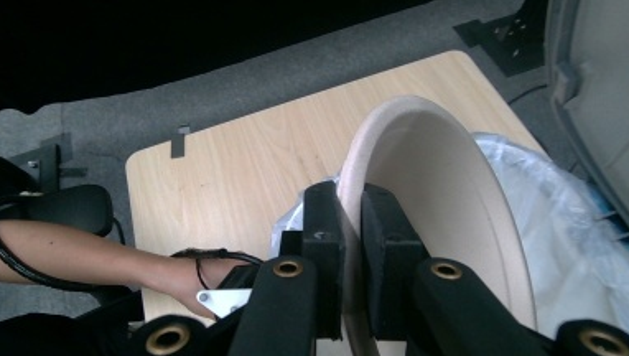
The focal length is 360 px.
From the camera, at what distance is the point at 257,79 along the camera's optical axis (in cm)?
146.5

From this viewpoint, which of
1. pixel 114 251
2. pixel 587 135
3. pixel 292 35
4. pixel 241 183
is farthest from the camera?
pixel 292 35

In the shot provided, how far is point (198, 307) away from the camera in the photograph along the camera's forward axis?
373 millimetres

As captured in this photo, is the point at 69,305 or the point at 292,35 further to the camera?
the point at 292,35

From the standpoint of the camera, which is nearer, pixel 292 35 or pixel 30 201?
pixel 30 201

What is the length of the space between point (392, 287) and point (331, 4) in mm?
1340

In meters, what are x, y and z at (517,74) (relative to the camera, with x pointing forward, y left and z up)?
(1.457, -0.822, 0.416)

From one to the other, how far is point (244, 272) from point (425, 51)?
56.04 inches

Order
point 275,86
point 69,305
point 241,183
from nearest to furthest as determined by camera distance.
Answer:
point 241,183 < point 69,305 < point 275,86

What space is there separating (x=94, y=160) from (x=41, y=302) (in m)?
0.524

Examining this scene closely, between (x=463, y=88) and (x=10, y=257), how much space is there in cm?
65.4

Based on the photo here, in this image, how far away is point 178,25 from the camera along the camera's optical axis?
110.6 centimetres

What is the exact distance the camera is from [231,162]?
0.548 metres

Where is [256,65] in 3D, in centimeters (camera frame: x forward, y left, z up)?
(150.0, 24.4, 47.1)

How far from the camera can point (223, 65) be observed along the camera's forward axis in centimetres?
129.9

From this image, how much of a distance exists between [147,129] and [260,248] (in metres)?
1.123

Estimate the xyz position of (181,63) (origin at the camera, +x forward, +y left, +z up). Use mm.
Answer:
(1240, 460, 397)

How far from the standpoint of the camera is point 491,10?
5.296 feet

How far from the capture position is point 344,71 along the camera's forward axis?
147.2 centimetres

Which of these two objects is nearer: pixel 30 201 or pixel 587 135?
pixel 587 135

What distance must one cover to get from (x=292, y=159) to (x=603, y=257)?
0.397 m

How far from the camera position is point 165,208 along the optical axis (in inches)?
20.32

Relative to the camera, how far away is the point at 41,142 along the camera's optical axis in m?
1.404
